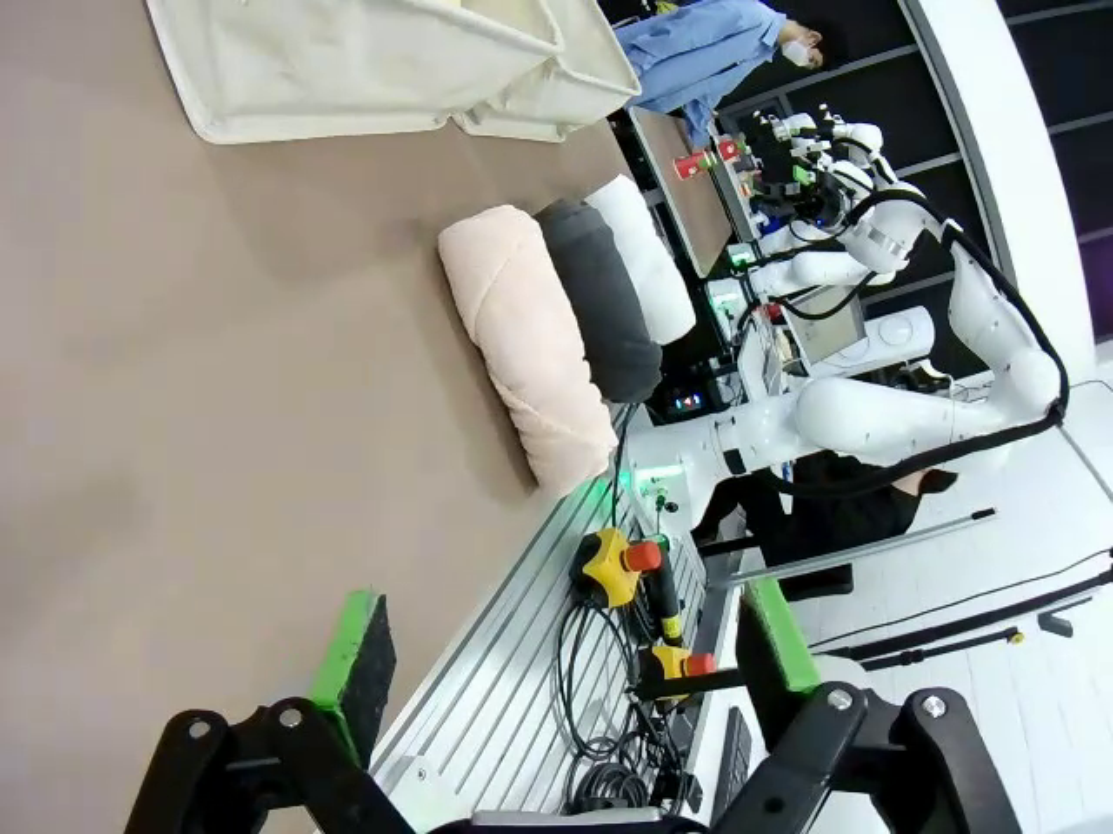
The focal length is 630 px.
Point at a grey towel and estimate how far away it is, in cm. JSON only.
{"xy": [623, 357], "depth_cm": 60.1}
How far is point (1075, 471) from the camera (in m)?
2.568
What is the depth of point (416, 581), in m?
0.352
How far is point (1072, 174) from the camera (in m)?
2.897
